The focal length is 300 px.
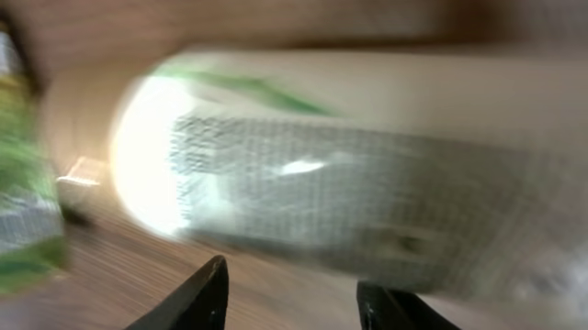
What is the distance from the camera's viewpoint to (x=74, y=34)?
0.412 feet

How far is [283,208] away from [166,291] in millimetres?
129

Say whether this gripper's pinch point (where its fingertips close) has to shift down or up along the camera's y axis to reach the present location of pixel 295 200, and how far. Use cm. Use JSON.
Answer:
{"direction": "up", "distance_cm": 2.5}

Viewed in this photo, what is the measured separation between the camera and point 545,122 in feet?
0.224

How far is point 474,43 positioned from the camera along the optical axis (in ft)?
0.233

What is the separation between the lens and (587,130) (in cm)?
6.7

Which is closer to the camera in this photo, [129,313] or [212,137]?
[212,137]

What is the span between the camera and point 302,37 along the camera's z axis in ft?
0.286

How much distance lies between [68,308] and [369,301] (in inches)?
11.09

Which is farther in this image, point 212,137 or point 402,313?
point 212,137

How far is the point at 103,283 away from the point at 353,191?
20.7 centimetres

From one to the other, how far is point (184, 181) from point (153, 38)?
2.27 inches

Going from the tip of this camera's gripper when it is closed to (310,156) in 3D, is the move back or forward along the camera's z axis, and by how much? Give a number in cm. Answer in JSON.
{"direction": "back", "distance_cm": 1.9}

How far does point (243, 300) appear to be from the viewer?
0.471 feet

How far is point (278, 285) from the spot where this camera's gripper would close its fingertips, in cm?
4.0

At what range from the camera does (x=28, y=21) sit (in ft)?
0.441

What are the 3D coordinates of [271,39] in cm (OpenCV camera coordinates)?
(-0.6, -3.8, 9.1)

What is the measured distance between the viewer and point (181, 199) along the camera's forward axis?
9.2 centimetres

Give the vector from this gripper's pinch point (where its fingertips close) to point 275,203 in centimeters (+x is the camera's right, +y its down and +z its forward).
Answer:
(-0.4, -2.4, -1.3)

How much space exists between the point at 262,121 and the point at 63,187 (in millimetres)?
163

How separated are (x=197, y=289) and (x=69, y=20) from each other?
126 millimetres

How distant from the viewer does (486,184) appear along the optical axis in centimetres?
7.1

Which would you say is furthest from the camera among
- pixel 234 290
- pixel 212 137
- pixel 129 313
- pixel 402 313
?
pixel 129 313

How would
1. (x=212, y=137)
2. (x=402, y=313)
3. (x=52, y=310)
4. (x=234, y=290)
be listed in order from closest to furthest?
(x=402, y=313)
(x=212, y=137)
(x=234, y=290)
(x=52, y=310)

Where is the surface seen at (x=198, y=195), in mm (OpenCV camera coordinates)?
(-28, 10, 89)

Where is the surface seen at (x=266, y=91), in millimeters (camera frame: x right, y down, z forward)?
(-7, -20, 81)

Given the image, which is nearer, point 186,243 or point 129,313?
point 186,243
